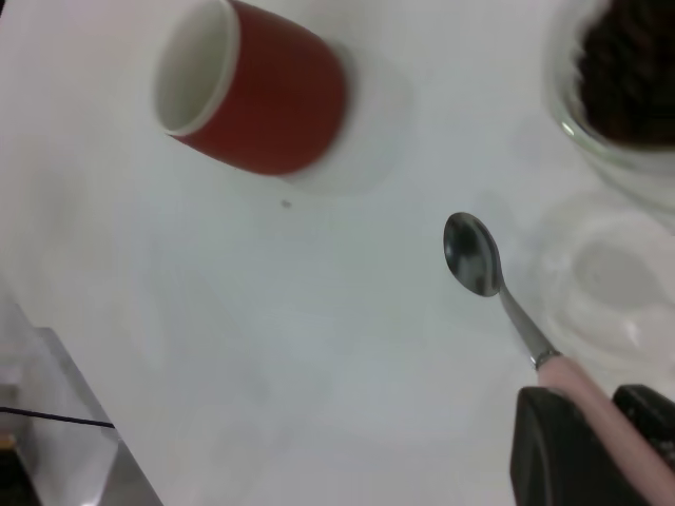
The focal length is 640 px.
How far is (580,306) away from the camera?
280 mm

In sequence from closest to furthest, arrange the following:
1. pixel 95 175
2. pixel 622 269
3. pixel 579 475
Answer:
pixel 579 475 → pixel 622 269 → pixel 95 175

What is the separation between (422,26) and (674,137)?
201 mm

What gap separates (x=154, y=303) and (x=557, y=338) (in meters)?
0.334

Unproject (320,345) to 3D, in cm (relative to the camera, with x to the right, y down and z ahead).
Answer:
(-0.7, 5.2, 38.3)

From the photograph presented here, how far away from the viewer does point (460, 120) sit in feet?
1.112

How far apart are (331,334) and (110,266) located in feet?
0.920

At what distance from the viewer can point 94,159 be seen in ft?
2.045

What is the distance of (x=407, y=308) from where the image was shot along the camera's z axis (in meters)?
0.343

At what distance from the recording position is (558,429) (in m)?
0.105

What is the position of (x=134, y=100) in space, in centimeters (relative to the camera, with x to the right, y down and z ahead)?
(-17.9, -14.3, 58.4)

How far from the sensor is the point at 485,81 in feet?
1.091

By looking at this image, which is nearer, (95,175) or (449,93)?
(449,93)

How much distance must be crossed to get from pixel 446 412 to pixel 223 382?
181 millimetres

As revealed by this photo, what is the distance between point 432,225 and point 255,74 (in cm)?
12.3

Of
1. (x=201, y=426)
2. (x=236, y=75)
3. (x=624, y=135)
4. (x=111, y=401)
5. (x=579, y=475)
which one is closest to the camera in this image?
(x=579, y=475)

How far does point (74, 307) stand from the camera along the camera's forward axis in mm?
610

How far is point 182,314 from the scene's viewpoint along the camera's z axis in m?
0.486

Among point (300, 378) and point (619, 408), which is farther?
point (300, 378)

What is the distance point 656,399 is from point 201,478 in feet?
1.249

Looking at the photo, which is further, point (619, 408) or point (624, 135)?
point (624, 135)

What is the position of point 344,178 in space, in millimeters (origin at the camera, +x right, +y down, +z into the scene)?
(7, -49, 390)

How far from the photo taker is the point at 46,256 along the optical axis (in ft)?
2.194
